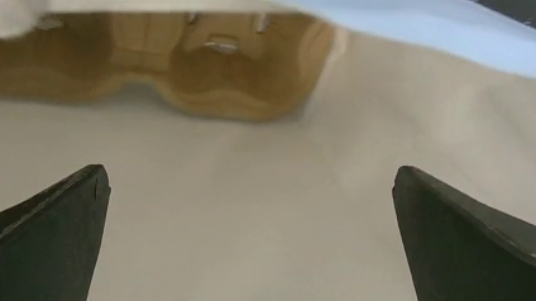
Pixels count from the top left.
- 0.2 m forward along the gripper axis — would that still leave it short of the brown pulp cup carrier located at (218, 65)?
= No.
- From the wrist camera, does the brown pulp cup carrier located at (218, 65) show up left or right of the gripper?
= left
